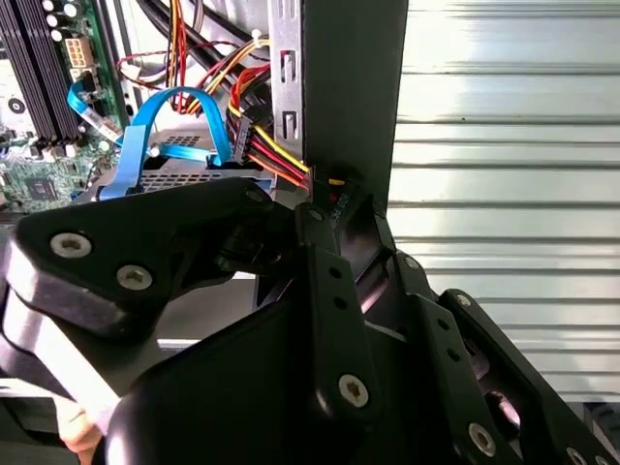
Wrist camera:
less depth (the spot at pixel 228,21 vs the spot at pixel 191,385): The spot at pixel 191,385
the spot at pixel 70,180–the spot at pixel 23,335 distance: 30.7 cm
the spot at pixel 593,123 to the spot at pixel 424,188 straight line: 14.6 cm
distant one of the spot at pixel 23,335, the spot at pixel 70,180: The spot at pixel 70,180
